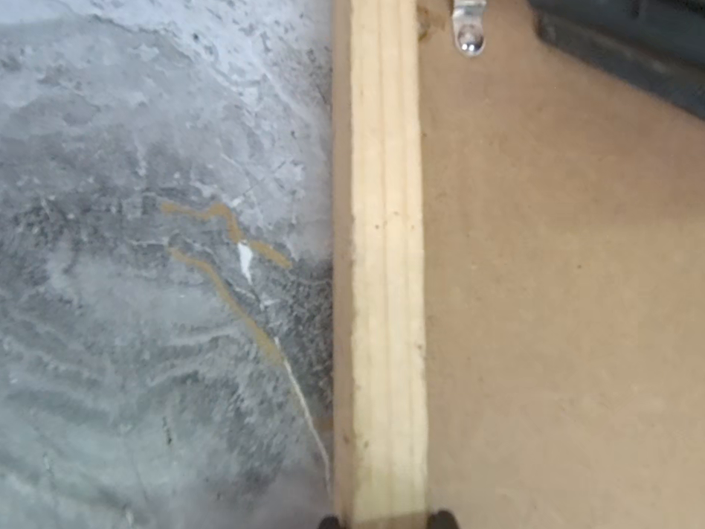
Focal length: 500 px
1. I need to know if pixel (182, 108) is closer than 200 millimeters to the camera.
yes
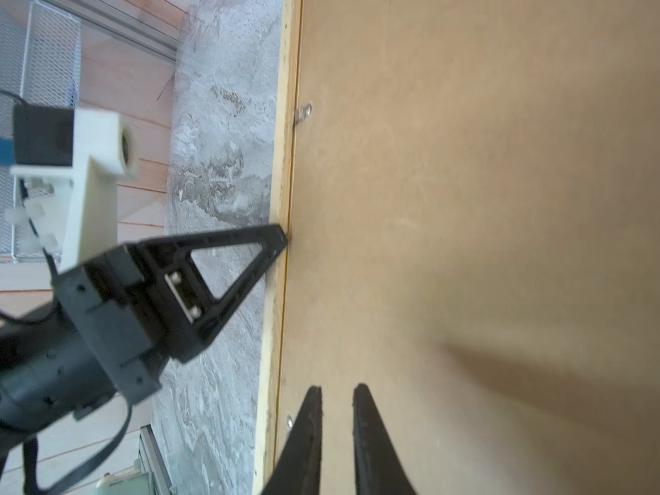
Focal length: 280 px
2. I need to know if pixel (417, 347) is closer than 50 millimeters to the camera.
no
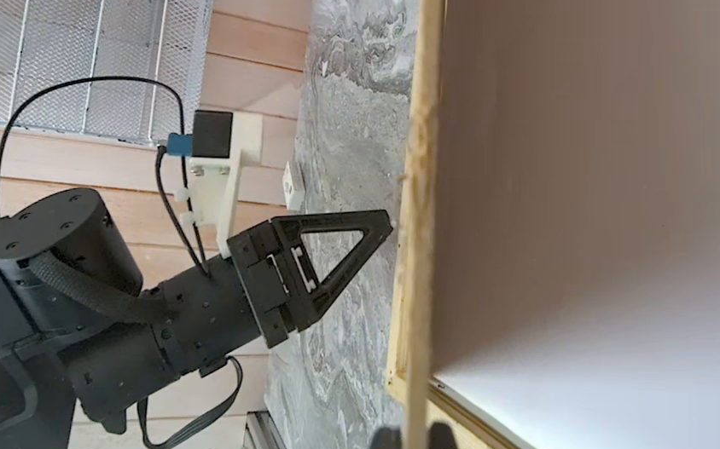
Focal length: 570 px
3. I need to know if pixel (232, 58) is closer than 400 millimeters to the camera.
no
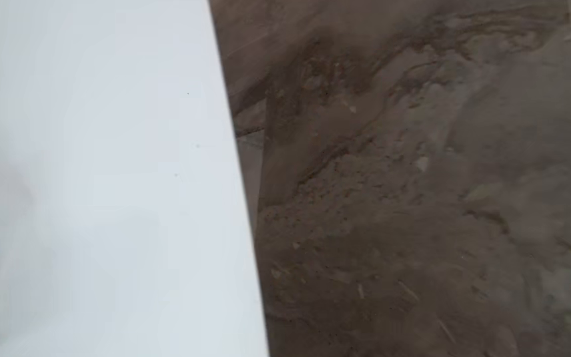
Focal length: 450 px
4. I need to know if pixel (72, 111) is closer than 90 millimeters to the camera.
no
